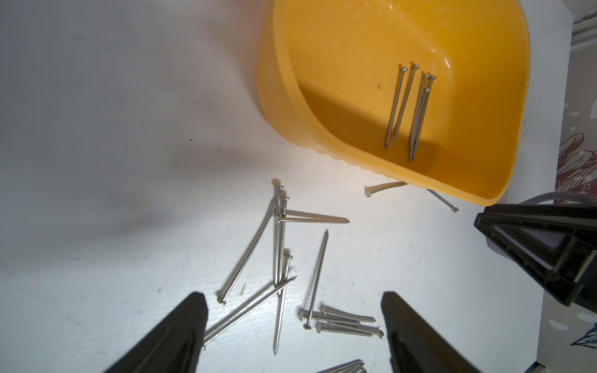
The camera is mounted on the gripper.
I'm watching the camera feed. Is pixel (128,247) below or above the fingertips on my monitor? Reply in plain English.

Pixel (128,247) appears above the fingertips in the photo.

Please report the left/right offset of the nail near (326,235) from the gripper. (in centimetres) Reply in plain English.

For the fingers to line up with the nail near (326,235), the hand should shift 2.6 cm to the right.

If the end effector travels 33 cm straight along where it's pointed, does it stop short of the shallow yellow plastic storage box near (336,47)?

no

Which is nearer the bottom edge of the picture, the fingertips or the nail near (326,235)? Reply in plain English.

The fingertips are closer to the bottom edge than the nail near (326,235).

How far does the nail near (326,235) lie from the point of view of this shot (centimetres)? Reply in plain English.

The estimated depth of the nail near (326,235) from the camera is 17.9 cm.

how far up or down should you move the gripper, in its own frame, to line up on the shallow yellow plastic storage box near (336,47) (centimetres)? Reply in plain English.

The up/down move of the end effector in its own frame that lines it up with the shallow yellow plastic storage box near (336,47) is 10.3 cm up.

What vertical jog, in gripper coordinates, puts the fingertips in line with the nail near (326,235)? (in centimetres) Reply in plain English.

In gripper coordinates, the vertical correction needed to align with the nail near (326,235) is 3.0 cm down.

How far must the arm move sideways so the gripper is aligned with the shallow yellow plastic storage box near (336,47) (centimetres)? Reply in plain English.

The horizontal offset in the image from the tool tip to the shallow yellow plastic storage box near (336,47) is 3.3 cm to the right.

